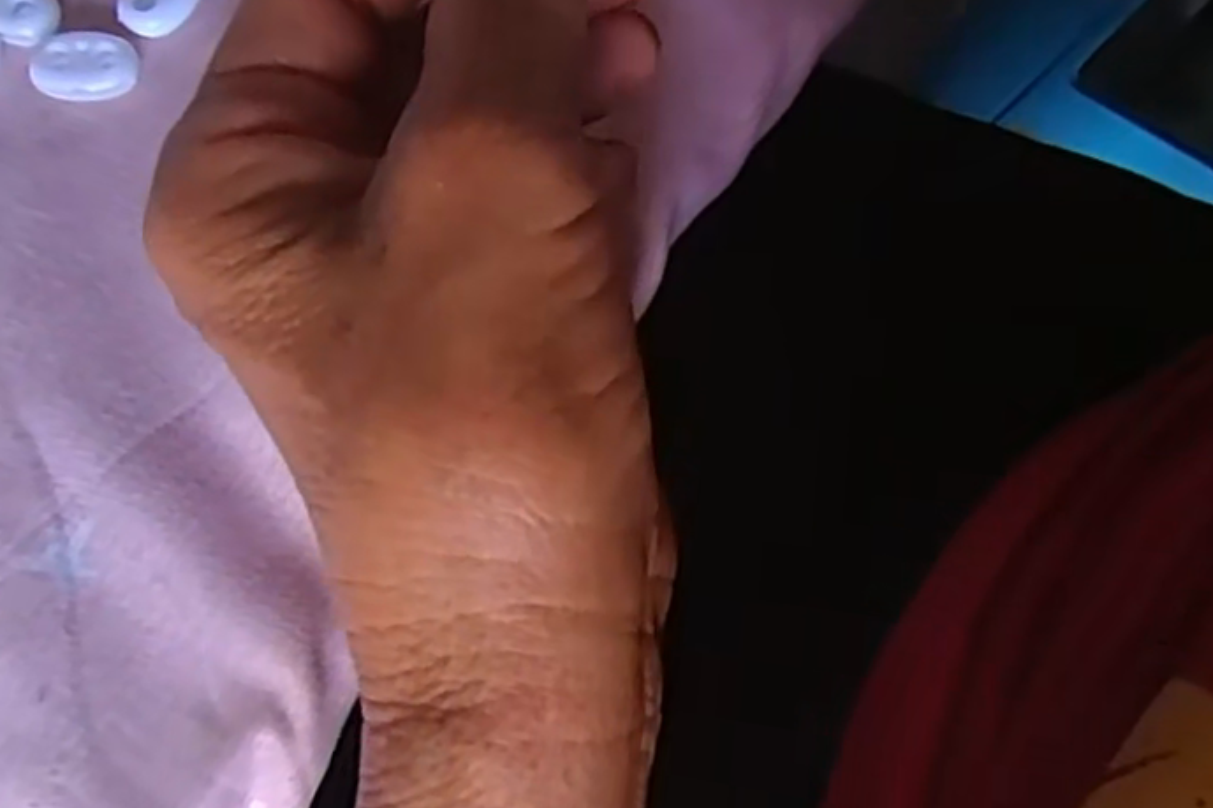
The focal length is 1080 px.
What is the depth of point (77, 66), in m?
0.232
